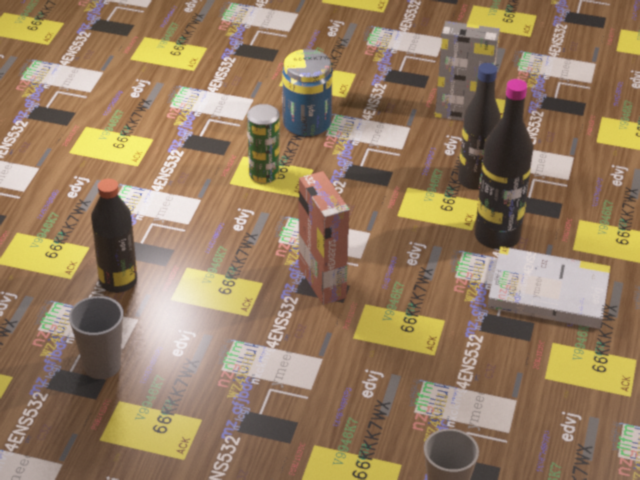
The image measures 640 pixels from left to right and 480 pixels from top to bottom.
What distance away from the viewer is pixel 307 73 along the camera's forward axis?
2.46 meters

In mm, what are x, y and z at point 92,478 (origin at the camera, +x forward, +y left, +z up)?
(1976, 312, -327)

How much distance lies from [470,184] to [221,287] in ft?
1.57

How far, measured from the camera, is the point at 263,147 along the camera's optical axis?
7.837ft

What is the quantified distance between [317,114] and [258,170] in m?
0.17

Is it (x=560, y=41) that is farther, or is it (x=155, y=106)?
(x=560, y=41)

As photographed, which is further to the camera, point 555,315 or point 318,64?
point 318,64

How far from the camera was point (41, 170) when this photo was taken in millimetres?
2463

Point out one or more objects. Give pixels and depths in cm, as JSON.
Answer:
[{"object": "cup", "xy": [98, 335], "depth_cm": 203.4}, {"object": "jar", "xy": [307, 92], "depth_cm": 247.2}]

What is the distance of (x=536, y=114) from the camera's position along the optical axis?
2601mm

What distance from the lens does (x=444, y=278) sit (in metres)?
2.28

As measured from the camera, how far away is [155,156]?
2.50 meters

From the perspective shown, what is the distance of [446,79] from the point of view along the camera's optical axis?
2.53 meters

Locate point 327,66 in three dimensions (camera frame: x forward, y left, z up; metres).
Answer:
(2.474, -0.013, 0.298)

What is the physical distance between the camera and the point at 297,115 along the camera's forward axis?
250.9cm

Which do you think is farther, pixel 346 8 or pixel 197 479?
pixel 346 8

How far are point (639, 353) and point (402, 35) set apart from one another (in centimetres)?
89.6

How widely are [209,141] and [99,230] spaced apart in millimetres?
422
